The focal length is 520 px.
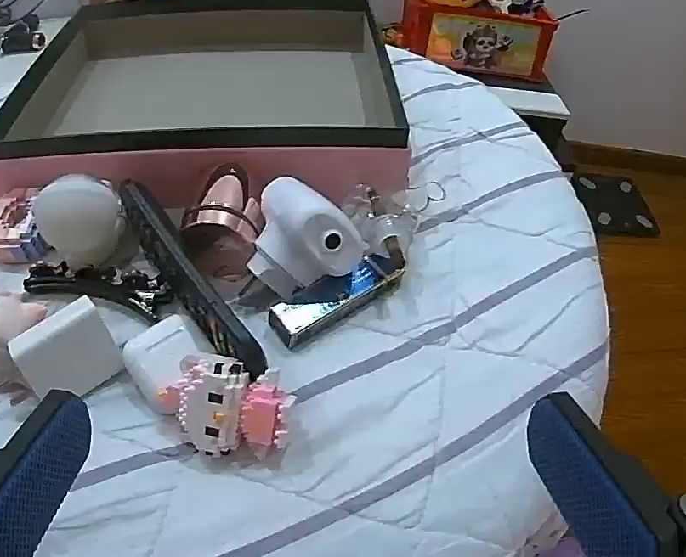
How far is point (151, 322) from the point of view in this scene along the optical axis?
0.884 ft

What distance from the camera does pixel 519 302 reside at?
296 millimetres

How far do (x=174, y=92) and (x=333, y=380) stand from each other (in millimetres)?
293

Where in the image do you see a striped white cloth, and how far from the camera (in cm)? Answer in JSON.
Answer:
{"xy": [401, 347], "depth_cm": 27.2}

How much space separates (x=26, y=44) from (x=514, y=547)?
1334mm

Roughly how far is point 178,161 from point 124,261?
70 millimetres

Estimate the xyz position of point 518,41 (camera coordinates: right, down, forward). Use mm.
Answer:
(401, -521, 1039)

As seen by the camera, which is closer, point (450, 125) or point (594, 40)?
point (450, 125)

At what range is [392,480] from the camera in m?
0.23

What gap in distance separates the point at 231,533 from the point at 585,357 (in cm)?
21.0

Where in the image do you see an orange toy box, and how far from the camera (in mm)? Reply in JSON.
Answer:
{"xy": [478, 33], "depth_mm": 1028}

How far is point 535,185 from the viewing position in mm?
364

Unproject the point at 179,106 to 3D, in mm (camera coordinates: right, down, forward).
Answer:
(-132, -140, 397)

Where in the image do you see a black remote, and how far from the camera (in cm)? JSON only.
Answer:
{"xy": [182, 268], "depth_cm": 24.9}

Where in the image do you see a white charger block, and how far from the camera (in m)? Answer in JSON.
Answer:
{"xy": [65, 347], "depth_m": 0.225}

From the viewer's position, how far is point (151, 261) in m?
0.29

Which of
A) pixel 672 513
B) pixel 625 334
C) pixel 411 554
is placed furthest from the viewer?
pixel 625 334

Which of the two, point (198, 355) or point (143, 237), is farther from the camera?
point (143, 237)

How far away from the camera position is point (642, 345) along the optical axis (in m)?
1.16

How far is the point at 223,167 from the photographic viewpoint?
303 mm

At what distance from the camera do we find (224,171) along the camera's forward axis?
30.1 centimetres
